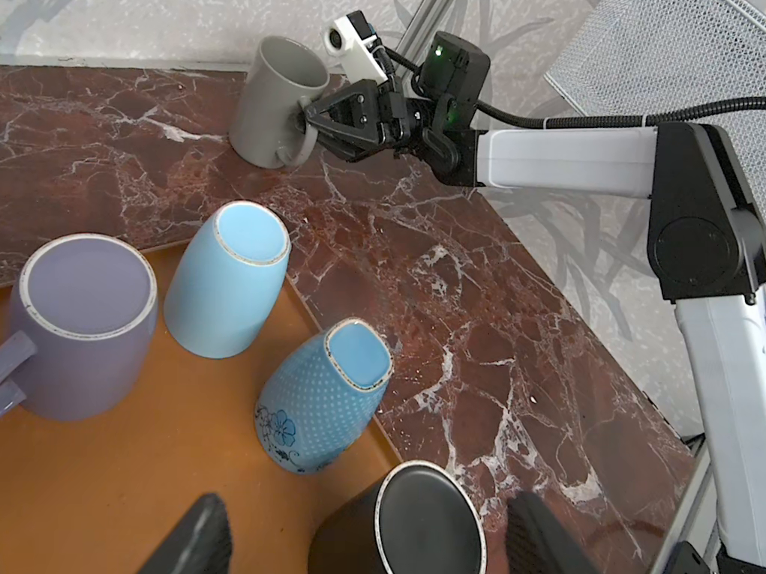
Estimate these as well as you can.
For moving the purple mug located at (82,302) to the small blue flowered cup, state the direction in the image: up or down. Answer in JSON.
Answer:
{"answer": "down"}
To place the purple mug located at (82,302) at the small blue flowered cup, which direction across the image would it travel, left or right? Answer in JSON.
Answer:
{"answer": "right"}
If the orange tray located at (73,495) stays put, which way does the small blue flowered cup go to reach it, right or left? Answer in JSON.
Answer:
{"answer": "left"}
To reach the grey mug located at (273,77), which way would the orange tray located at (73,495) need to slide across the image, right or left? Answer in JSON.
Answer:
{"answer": "right"}
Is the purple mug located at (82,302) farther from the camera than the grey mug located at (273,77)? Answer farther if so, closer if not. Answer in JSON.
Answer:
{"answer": "closer"}
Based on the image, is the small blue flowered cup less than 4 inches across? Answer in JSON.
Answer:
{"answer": true}
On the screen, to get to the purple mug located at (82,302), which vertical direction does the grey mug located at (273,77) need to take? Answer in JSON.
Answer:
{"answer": "down"}
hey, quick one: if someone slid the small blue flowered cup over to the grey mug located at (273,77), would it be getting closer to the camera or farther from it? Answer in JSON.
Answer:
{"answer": "farther"}
